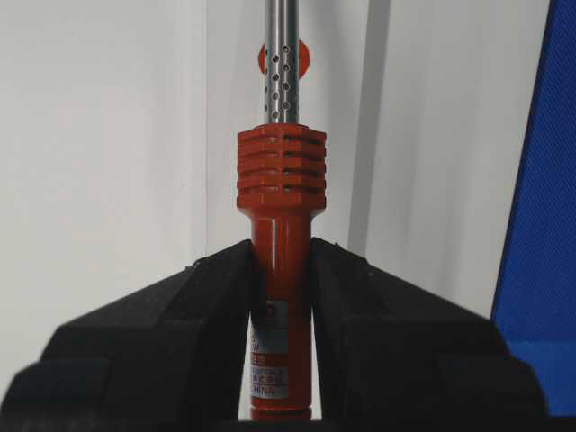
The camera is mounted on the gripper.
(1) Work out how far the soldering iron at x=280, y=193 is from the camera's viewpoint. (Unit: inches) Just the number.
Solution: 5.7
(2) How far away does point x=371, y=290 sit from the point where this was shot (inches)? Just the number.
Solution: 3.9
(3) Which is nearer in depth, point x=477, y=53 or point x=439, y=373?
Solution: point x=439, y=373
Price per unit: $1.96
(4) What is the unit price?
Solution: $1.96
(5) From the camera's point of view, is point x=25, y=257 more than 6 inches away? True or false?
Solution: True
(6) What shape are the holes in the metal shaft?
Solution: Small and round
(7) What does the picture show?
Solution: A red-handled tool with a perforated metal shaft, resembling a soldering iron, is held between black gripper fingers above a pale surface, with something blue on the right.
